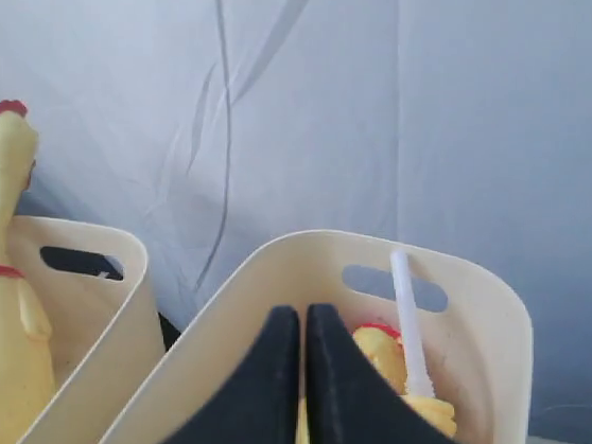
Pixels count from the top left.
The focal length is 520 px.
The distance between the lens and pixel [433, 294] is 37.5 centimeters.
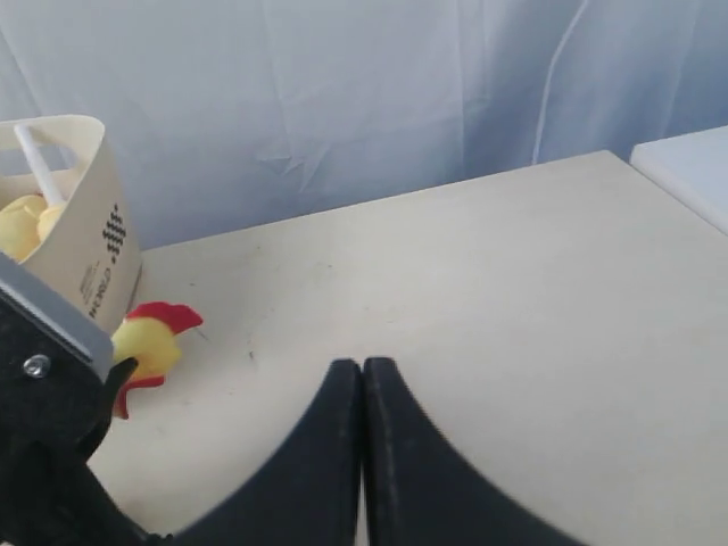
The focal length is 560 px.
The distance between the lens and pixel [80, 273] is 39.8 centimeters.
